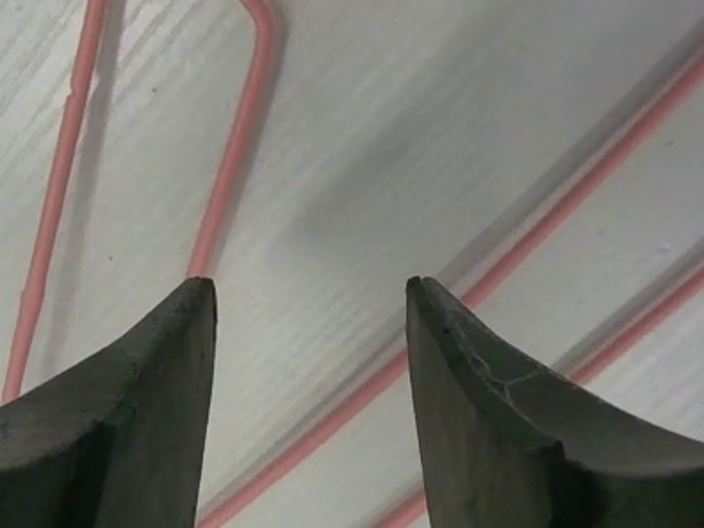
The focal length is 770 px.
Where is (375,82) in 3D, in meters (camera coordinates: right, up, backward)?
(0.005, 0.041, -0.171)

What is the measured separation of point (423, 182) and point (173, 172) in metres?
0.059

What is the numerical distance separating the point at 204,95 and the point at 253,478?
104 millimetres

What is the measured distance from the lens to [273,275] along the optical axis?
0.189 metres

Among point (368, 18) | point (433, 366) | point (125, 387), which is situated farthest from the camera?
point (368, 18)

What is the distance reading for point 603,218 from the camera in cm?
18.1

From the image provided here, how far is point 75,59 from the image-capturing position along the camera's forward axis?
6.74 inches

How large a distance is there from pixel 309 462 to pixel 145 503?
0.123m

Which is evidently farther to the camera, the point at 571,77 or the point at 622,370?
the point at 622,370

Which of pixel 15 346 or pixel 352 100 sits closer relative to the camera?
pixel 352 100

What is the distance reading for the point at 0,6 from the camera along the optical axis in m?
0.168

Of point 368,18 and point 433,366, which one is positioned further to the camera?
point 368,18

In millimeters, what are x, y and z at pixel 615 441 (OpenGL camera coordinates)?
(25, -16, -75)

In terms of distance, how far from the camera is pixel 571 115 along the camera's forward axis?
173 millimetres

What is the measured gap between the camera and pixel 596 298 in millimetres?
189

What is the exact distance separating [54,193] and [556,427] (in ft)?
0.468

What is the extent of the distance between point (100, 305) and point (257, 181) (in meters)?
0.053

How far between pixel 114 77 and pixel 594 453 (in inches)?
5.53

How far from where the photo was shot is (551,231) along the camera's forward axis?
18.3cm

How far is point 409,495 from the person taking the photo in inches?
8.31

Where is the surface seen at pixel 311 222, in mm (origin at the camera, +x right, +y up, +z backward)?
(-10, 10, -184)

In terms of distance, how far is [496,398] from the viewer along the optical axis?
8.9cm

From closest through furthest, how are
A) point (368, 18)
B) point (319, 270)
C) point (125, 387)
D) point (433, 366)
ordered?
point (125, 387) < point (433, 366) < point (368, 18) < point (319, 270)
